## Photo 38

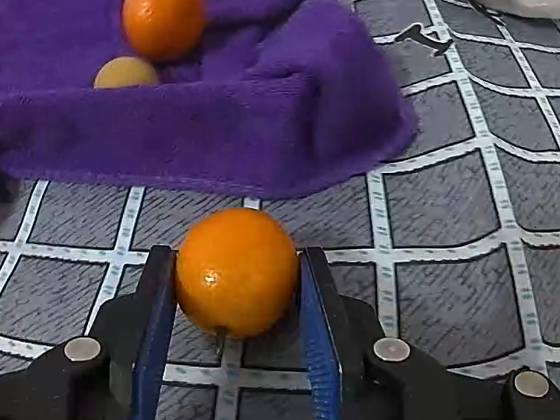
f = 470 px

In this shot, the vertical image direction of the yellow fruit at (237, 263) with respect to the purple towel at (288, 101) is down.
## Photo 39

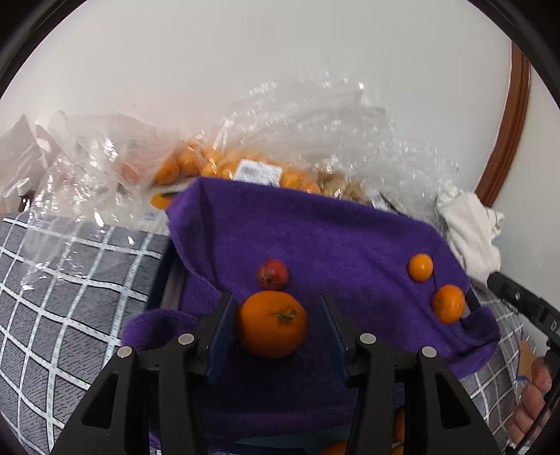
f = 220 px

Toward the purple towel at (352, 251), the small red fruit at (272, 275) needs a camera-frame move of 8.5 centimetres to the right, 1.4 centimetres up and 7.1 centimetres forward.
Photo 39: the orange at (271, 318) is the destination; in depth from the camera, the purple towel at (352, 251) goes closer
